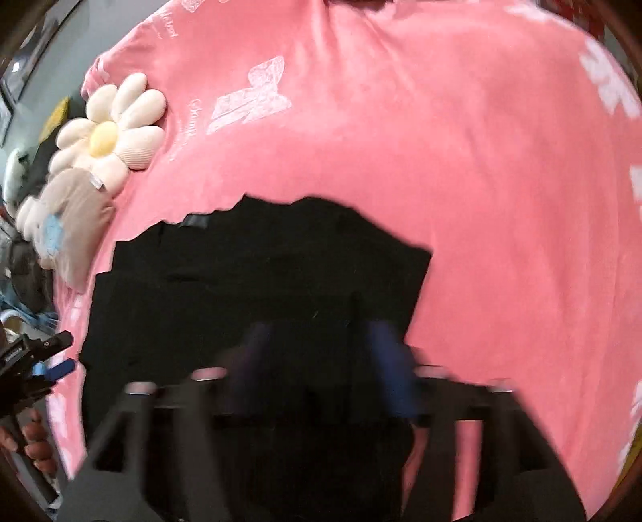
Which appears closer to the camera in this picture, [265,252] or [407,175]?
[265,252]

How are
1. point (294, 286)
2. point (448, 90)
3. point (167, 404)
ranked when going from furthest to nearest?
point (448, 90), point (294, 286), point (167, 404)

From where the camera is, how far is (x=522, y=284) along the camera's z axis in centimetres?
15.9

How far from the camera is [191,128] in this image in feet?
1.745

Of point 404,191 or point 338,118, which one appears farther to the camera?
point 338,118

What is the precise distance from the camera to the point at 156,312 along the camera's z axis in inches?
7.80

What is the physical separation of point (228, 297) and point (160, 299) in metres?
0.085

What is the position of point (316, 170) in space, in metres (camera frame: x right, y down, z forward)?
(-0.004, -0.102, 0.264)

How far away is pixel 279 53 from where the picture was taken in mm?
464

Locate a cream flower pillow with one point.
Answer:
(111,128)

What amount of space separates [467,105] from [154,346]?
43.8cm

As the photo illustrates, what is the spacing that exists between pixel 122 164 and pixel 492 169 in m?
0.852

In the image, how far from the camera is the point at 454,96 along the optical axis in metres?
0.237

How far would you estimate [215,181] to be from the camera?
0.302 meters

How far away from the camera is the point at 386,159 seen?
0.259 m

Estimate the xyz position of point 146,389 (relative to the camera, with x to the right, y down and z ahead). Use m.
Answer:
(-0.063, 0.047, 0.064)

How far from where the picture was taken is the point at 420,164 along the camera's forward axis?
246 millimetres

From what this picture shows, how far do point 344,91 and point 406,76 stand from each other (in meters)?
0.119
